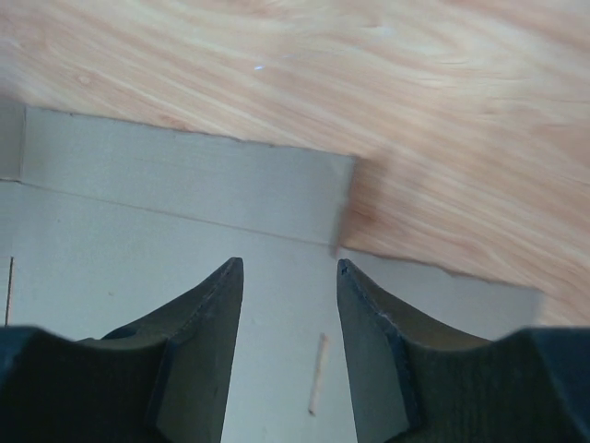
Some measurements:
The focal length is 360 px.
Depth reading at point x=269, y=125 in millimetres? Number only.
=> 241
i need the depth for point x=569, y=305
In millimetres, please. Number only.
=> 217
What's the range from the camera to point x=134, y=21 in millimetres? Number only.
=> 252
